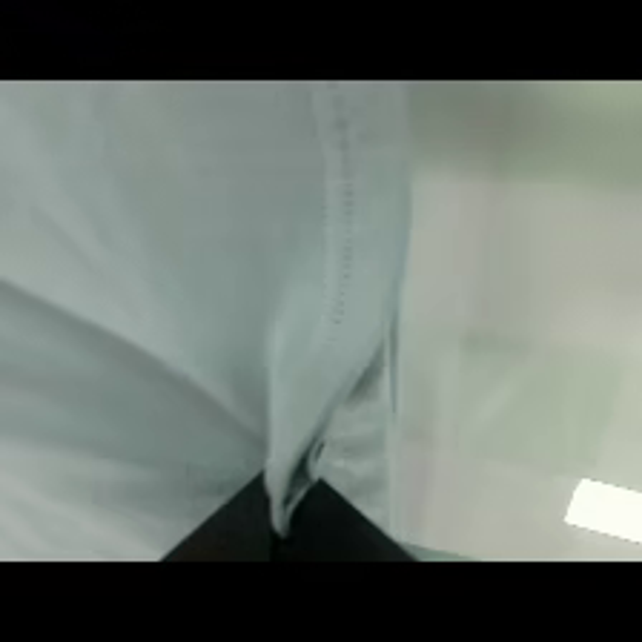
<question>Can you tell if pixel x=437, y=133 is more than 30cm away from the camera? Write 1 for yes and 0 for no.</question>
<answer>0</answer>
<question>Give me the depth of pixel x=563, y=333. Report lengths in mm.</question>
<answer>approx. 168mm</answer>
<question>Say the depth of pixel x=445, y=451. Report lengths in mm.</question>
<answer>approx. 200mm</answer>
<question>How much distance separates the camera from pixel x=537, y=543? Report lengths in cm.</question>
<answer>approx. 20.3cm</answer>
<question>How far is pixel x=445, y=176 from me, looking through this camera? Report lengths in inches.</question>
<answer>approx. 6.3in</answer>
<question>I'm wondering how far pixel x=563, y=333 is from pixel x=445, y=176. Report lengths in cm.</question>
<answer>approx. 5.0cm</answer>
